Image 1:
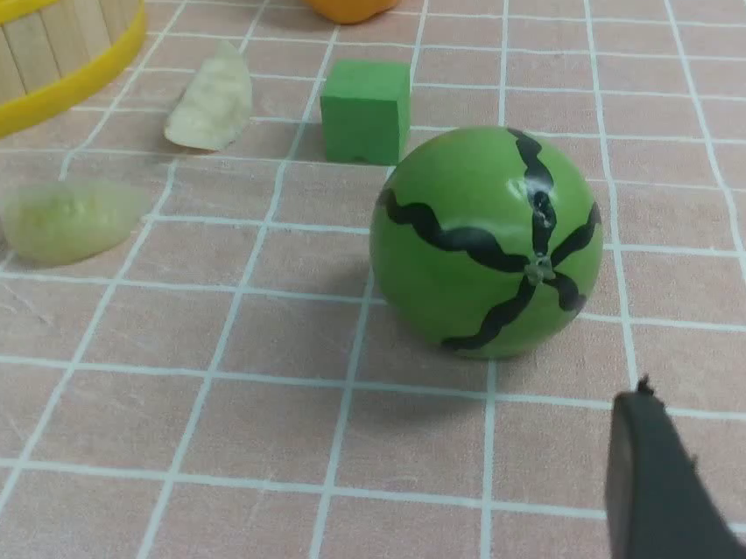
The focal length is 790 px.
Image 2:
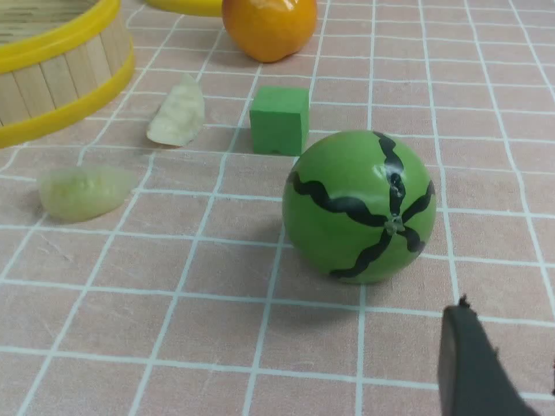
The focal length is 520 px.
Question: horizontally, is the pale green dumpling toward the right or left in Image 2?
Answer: left

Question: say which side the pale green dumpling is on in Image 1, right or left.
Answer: left

